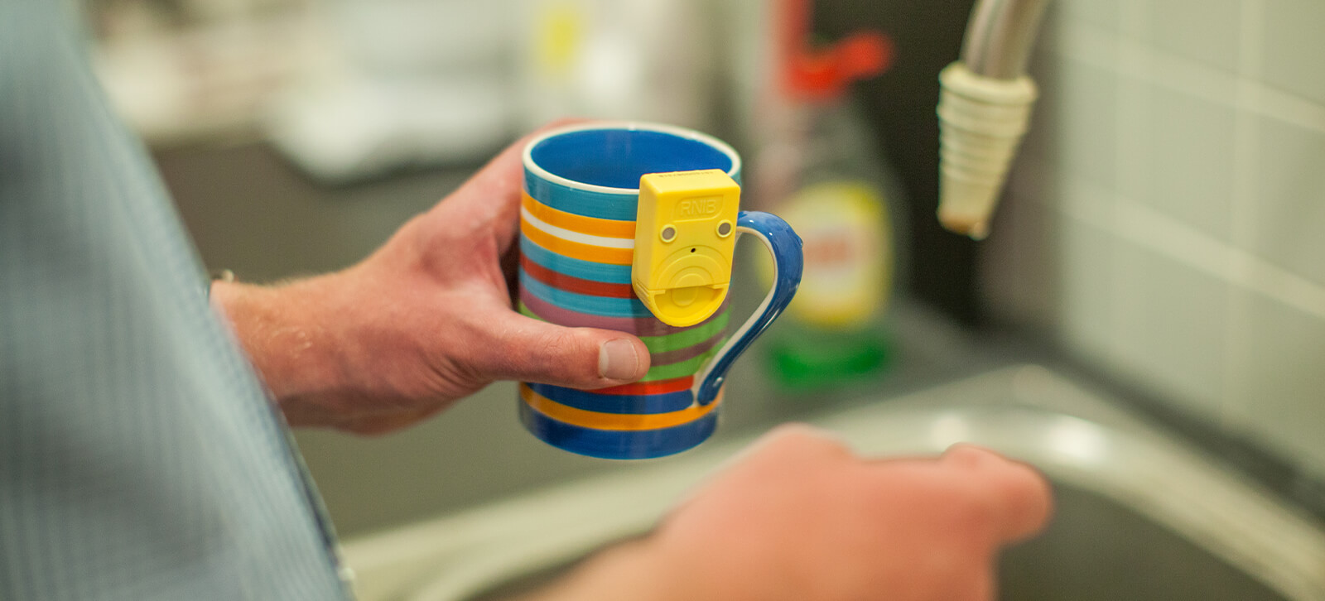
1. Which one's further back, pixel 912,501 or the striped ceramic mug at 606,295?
Pixel 912,501 is further away.
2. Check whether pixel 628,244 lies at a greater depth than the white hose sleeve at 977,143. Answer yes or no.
no
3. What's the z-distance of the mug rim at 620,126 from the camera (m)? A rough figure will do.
0.58 meters, roughly.
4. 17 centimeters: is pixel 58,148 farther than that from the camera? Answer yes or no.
yes
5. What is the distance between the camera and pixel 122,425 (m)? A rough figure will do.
The depth is 0.39 meters.
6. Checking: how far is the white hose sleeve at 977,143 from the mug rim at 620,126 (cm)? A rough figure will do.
Estimated: 15 centimeters.
